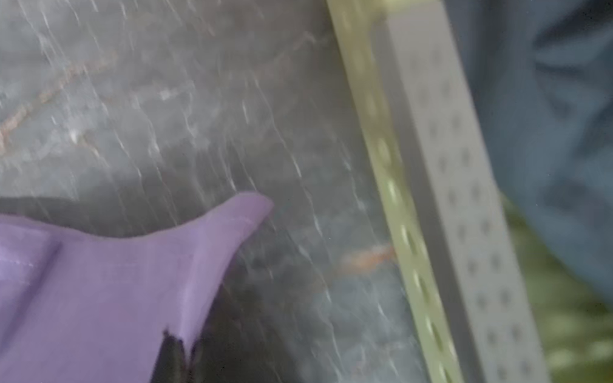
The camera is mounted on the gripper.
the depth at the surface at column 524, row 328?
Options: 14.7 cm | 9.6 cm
9.6 cm

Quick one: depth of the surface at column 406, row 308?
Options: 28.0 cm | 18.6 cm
18.6 cm

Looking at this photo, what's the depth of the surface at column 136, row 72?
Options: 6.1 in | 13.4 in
6.1 in

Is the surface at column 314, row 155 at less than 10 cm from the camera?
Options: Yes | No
No

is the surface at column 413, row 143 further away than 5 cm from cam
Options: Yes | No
Yes

